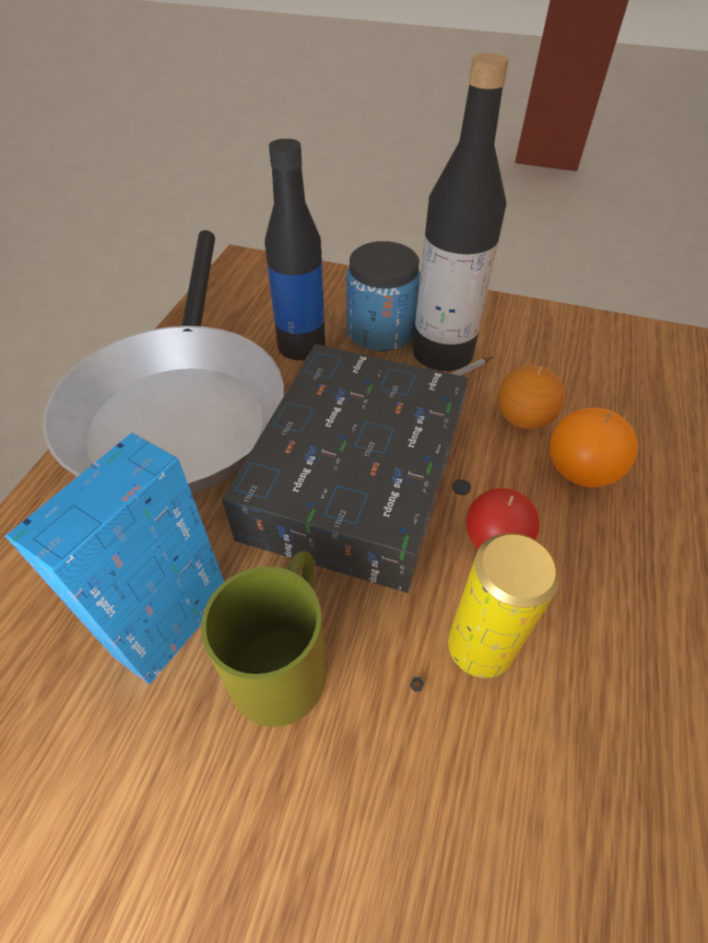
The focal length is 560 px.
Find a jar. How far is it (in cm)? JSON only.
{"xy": [382, 296], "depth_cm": 62.1}
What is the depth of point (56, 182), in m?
2.346
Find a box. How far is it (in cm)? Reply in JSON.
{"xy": [349, 466], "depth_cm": 48.6}
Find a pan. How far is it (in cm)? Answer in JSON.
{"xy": [169, 393], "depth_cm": 63.3}
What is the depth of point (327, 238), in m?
2.067
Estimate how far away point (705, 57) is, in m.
3.495
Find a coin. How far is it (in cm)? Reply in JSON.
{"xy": [461, 487], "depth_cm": 55.3}
